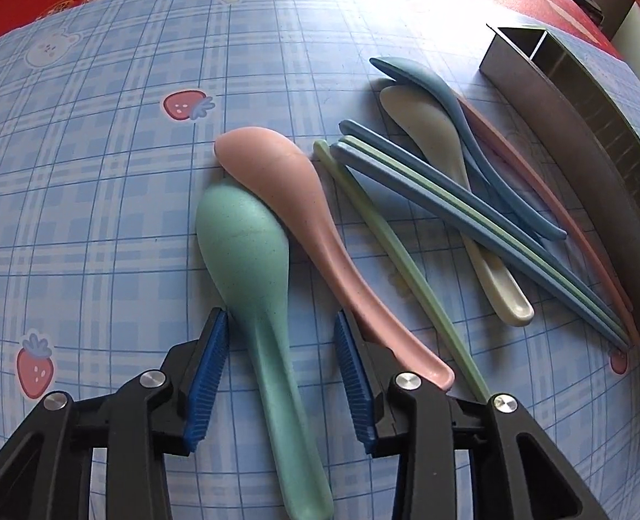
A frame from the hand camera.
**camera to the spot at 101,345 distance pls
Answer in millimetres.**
Around 116 millimetres

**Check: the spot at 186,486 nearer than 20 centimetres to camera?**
Yes

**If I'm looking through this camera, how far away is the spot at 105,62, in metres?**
Around 0.169 metres

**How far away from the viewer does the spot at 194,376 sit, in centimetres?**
Around 8.1 centimetres

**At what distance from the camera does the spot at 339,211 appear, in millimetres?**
Around 150 millimetres

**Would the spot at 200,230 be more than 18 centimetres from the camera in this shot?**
No

